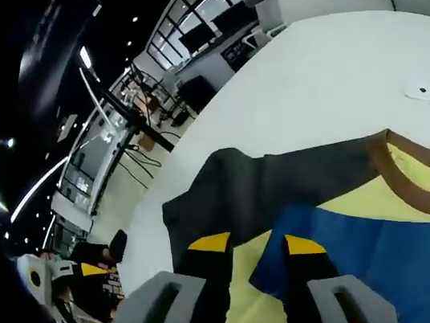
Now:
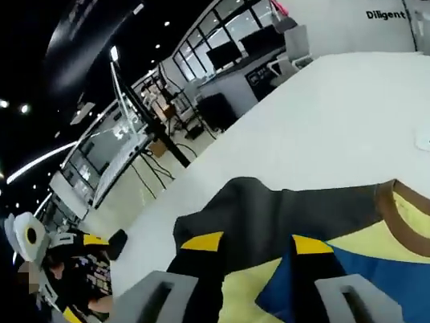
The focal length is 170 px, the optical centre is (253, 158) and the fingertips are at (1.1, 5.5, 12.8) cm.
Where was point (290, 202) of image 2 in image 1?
[273, 168]
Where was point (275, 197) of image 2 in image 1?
[257, 164]
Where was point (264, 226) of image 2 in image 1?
[249, 198]
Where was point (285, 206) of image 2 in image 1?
[269, 172]
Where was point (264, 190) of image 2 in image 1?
[245, 159]
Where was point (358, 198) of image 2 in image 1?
[349, 154]
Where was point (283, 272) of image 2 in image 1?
[275, 246]
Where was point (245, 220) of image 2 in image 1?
[228, 193]
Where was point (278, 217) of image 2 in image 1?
[263, 186]
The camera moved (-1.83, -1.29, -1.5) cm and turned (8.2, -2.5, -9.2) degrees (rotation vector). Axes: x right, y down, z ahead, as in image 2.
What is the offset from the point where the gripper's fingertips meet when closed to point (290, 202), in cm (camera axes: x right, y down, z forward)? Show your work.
Match in image 1: (273, 168)
Lens distortion: small
With the camera's turn undone = (273, 168) rotated by (-8.2, 2.5, 9.2) degrees = (277, 197)
Parallax in x = 277 - 290 = -13 px
Pixels from centre = 277 - 253 = 24 px
Depth = (focal length * move right - pixels from centre * move ahead) / parallax = (170 * (-1.83) - 24 * (-1.5)) / (-13) = (-311.1 - (-36)) / (-13) = -275.1 / (-13) = 21.2 cm
Right of the camera: about 4.7 cm
Down from the camera: about 5.8 cm
From the fingertips = (right, down, depth) - fingertips = (4.7, 5.8, 21.2) - (1.1, 5.5, 12.8) = (3.6, 0.3, 8.4) cm
Between the fingers? no
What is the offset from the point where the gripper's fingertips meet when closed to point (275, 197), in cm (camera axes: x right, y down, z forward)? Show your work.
Match in image 1: (257, 164)
Lens distortion: too large to triangulate
Depth: about 22.2 cm
Right of the camera = (x - centre x) * depth / focal length = (275 - 253) * 22.2 / 170 = 2.9 cm
Down from the camera = (y - centre y) * depth / focal length = (197 - 158) * 22.2 / 170 = 5.1 cm
From the fingertips = (right, down, depth) - fingertips = (2.9, 5.1, 22.2) - (1.1, 5.5, 12.8) = (1.8, -0.4, 9.4) cm
Between the fingers? no
